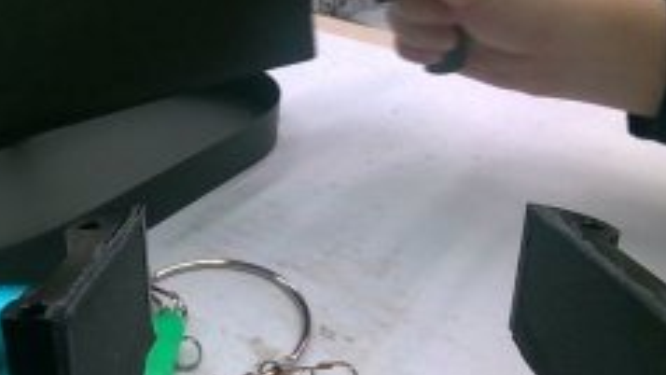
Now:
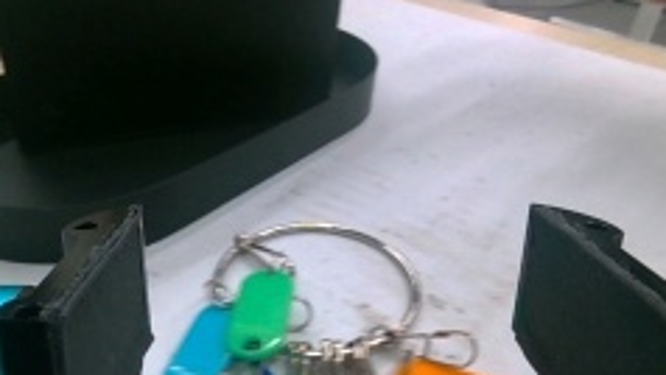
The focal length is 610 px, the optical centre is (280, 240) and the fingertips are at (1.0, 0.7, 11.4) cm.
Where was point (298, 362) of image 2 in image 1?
out of view
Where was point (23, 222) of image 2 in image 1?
out of view
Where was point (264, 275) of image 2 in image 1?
[159, 315]
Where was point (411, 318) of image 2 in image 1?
[301, 351]
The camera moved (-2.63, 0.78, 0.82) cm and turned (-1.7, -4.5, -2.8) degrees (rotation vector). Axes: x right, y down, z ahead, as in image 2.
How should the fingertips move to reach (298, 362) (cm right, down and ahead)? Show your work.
Same point in image 1: out of view, so can't triangulate
Depth by eye ~ 22.0 cm
Right of the camera = (x - centre x) * depth / focal length = (298 - 280) * 22.0 / 610 = 0.6 cm
Down from the camera = (y - centre y) * depth / focal length = (362 - 240) * 22.0 / 610 = 4.4 cm
Offset = (right, down, depth) - fingertips = (0.6, 4.4, 22.0) - (1.0, 0.7, 11.4) = (-0.4, 3.7, 10.6) cm
Is that point where the fingertips would close? no
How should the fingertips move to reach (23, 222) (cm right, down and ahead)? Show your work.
Same point in image 1: out of view, so can't triangulate
Depth by eye ~ 25.1 cm
Right of the camera = (x - centre x) * depth / focal length = (23 - 280) * 25.1 / 610 = -10.6 cm
Down from the camera = (y - centre y) * depth / focal length = (222 - 240) * 25.1 / 610 = -0.7 cm
Offset = (right, down, depth) - fingertips = (-10.6, -0.7, 25.1) - (1.0, 0.7, 11.4) = (-11.6, -1.4, 13.7) cm
Is that point where the fingertips would close? no
